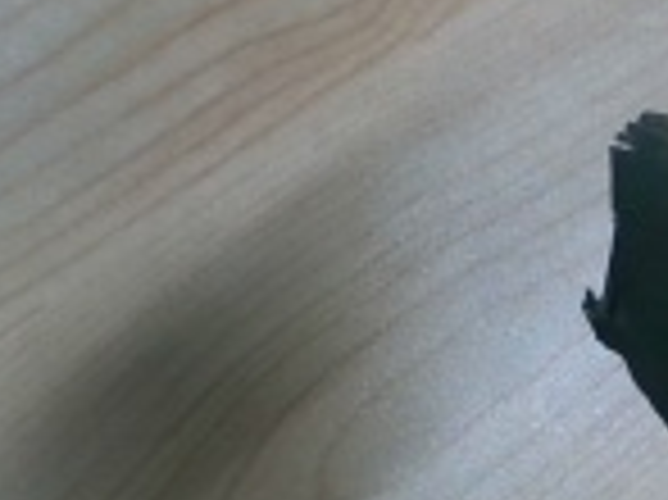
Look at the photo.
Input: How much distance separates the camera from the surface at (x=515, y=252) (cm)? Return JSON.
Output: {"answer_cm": 15.0}
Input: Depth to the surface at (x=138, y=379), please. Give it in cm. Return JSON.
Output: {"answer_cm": 13.8}
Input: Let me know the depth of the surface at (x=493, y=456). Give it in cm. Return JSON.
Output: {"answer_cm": 14.7}
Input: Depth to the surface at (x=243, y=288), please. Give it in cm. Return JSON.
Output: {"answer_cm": 14.2}
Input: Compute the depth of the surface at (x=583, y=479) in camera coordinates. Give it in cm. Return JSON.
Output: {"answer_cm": 14.9}
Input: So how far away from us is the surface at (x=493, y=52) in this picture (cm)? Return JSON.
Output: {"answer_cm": 15.1}
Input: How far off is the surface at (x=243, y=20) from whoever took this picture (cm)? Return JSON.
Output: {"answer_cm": 14.4}
